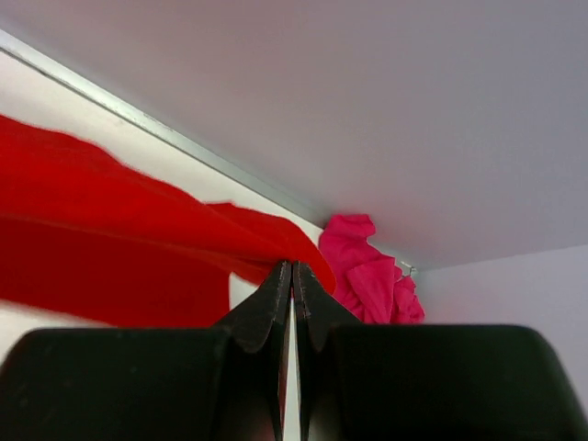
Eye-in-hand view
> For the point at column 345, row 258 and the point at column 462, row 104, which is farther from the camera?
the point at column 345, row 258
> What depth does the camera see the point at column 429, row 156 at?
about 16.0 inches
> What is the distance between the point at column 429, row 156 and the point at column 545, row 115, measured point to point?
about 4.5 inches
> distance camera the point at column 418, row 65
about 12.1 inches
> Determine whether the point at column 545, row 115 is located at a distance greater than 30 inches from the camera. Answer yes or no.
no
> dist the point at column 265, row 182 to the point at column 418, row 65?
about 11.5 inches
